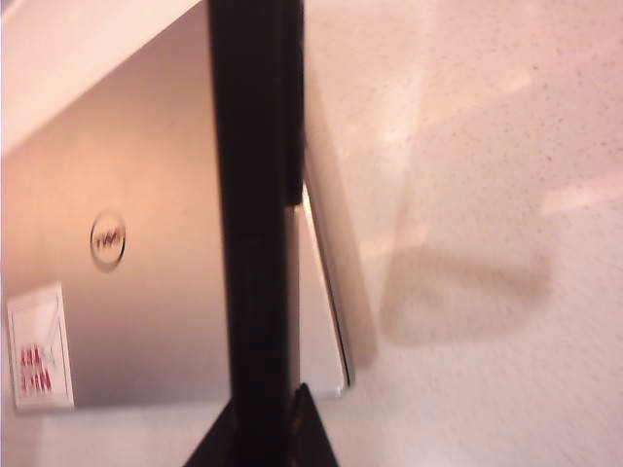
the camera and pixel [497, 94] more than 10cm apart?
yes
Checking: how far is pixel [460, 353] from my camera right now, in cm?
around 19.2cm
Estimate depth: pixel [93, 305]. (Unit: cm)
around 30.5cm
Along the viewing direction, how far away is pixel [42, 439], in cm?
around 37.9cm
